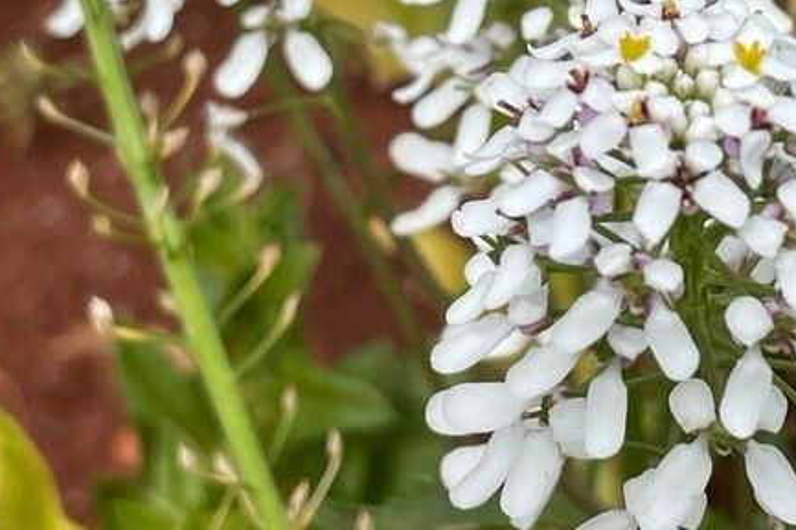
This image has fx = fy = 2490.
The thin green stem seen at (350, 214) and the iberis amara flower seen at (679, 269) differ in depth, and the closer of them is the iberis amara flower.
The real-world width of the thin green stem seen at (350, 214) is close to 0.2 centimeters.
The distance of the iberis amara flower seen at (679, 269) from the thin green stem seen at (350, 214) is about 9.7 centimeters.
